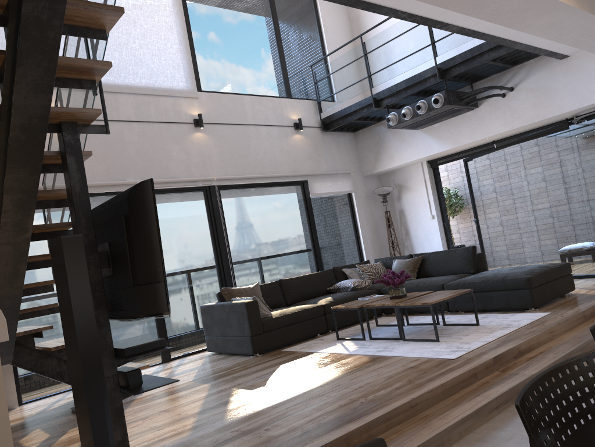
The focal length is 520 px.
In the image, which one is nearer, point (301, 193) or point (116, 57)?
point (116, 57)

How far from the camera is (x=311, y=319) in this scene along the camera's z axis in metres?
5.85

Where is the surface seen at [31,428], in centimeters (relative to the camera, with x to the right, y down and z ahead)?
(-208, 154, 403)

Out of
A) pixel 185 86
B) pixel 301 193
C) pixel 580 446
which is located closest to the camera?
pixel 580 446

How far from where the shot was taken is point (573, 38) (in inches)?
156

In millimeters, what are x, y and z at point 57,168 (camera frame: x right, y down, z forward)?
(-1561, -408, 3347)

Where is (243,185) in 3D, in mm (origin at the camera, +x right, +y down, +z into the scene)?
(-739, -632, 7082)

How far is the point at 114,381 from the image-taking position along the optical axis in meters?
3.07

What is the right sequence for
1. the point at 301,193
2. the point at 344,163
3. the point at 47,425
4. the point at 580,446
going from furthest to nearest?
the point at 344,163 → the point at 301,193 → the point at 47,425 → the point at 580,446

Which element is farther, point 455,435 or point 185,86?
point 185,86

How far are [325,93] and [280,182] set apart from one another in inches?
64.7

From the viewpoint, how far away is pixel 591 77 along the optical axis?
229 inches

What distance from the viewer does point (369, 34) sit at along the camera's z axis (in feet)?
28.4

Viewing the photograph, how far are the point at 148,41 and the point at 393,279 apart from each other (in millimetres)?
4206

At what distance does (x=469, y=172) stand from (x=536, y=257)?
1789 millimetres

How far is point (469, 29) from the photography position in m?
4.59

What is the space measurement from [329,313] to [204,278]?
5.49 feet

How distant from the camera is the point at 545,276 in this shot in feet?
17.4

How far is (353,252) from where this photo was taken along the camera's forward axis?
829 centimetres

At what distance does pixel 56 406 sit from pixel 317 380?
2507 mm

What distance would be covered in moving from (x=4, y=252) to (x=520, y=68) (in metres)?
6.00

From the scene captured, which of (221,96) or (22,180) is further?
(221,96)

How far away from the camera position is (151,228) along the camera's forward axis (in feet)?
9.14
